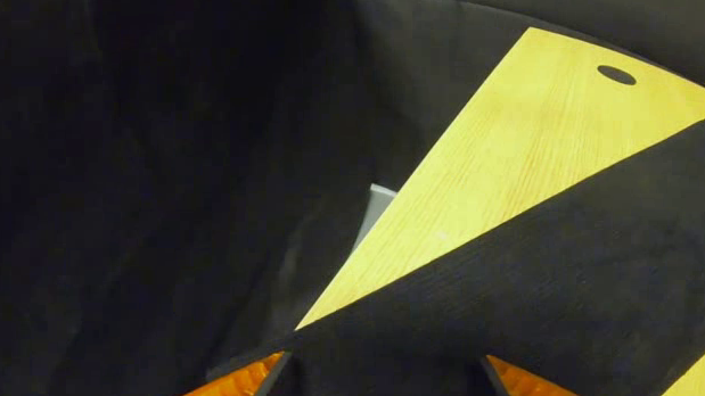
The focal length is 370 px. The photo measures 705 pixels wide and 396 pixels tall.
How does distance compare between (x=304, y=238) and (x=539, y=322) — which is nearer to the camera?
(x=539, y=322)

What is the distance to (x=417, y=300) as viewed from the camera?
14.6 cm

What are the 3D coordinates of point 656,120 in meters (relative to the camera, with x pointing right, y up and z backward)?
(0.304, 0.100, -0.263)

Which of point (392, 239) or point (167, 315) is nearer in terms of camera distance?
point (392, 239)

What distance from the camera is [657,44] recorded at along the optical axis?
428 mm

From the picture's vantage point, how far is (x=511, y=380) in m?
0.098

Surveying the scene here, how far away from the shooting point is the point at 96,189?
0.282 metres

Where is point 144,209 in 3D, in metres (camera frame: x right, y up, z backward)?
(-0.229, -0.010, -0.348)

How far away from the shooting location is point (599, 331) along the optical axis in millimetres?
122

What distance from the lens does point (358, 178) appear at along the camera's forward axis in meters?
0.863

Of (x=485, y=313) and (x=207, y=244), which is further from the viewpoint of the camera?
(x=207, y=244)

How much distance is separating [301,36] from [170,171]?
0.359m

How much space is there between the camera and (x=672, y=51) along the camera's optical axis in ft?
1.358

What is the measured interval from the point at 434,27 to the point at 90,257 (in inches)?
29.65

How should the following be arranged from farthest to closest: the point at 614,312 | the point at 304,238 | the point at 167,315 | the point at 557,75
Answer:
the point at 304,238, the point at 167,315, the point at 557,75, the point at 614,312

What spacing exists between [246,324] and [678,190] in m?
0.596

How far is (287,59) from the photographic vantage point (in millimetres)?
553

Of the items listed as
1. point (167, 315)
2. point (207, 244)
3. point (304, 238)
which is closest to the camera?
point (167, 315)

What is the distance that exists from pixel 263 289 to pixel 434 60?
0.636 metres

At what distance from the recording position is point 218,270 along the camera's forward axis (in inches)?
18.90

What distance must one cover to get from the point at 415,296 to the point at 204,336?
42.8cm

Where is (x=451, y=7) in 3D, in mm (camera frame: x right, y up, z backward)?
(189, 454, -631)

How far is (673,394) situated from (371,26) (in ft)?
2.782
